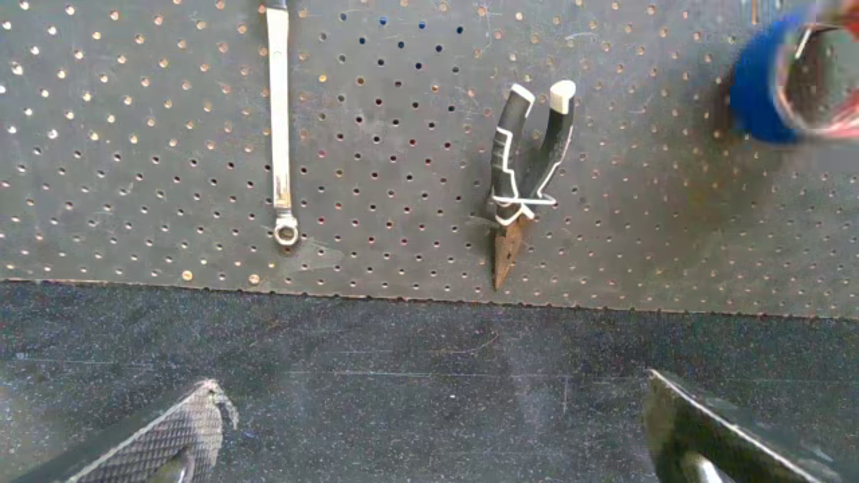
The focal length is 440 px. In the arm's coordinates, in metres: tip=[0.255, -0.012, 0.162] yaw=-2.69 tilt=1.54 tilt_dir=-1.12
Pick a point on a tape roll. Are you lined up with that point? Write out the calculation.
Tape roll: pixel (793, 74)
Where the gripper would land if lowered vertically: below the image
Offset right in the image: about 0.247 m
Offset up in the image: about 0.285 m
Image right, in the arm's axes = (cos(yaw), sin(yaw)) = (cos(-2.69), sin(-2.69)) = (-0.900, -0.436)
Image up, in the arm's axes = (-sin(yaw), cos(yaw)) = (0.436, -0.900)
Move = offset right * image right + offset up * image up = 0.247 * (-0.900, -0.436) + 0.285 * (0.436, -0.900) = (-0.098, -0.364) m
New position = tip + move = (0.255, -0.012) + (-0.098, -0.364) = (0.157, -0.376) m
Length of the move = sqrt((-0.098)^2 + (-0.364)^2) = 0.377 m
Lined up (within 0.02 m)? 0.377 >= 0.02, so no
